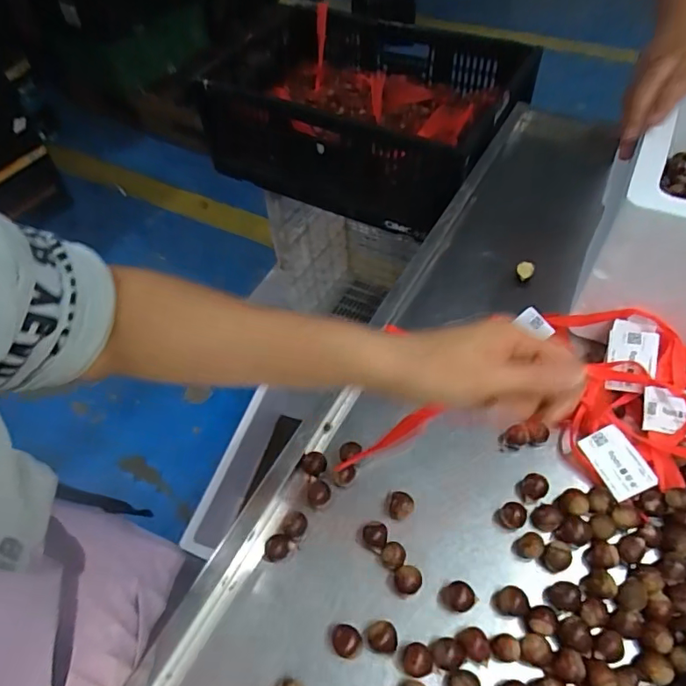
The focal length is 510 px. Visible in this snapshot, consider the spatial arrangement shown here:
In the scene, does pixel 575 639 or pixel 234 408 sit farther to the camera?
pixel 234 408

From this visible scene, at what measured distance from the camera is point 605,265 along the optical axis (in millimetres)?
484

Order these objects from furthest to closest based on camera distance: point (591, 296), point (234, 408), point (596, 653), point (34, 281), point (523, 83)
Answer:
point (234, 408), point (523, 83), point (591, 296), point (596, 653), point (34, 281)

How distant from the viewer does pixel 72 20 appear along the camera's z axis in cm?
188.6

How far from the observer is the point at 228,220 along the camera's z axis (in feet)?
6.22

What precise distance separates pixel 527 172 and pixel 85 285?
748 mm

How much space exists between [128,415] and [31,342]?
1284mm

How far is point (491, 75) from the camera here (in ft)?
3.50

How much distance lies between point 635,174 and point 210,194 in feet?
5.57

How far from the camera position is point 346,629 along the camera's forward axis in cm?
40.1

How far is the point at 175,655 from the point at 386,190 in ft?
2.60

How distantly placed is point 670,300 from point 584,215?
435 millimetres

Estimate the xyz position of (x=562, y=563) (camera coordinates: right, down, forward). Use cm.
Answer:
(18.3, 18.4, 42.4)

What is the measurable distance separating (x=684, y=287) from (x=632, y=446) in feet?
0.49

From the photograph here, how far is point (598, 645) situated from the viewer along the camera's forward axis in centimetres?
38.7

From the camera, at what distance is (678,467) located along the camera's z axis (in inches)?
18.00

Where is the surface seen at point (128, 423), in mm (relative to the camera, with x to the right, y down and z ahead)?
(-614, 230, 1459)

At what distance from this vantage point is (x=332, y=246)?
155.1 cm

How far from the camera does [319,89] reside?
105.7 centimetres

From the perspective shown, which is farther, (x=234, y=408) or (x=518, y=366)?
(x=234, y=408)

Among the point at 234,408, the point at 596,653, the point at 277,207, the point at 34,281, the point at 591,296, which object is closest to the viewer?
the point at 34,281

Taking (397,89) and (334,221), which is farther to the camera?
(334,221)

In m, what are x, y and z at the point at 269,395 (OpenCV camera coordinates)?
(-0.205, 0.146, 1.429)
